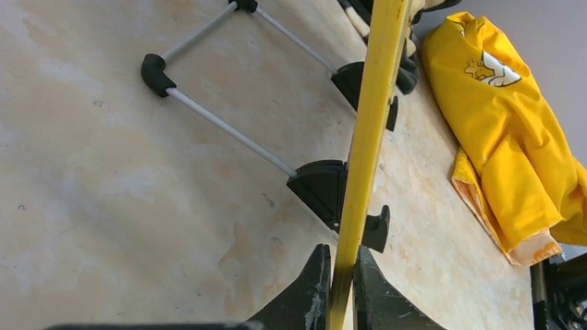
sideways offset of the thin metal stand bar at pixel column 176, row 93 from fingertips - 0.091 m left
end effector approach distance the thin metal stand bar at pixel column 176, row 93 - 0.104 m
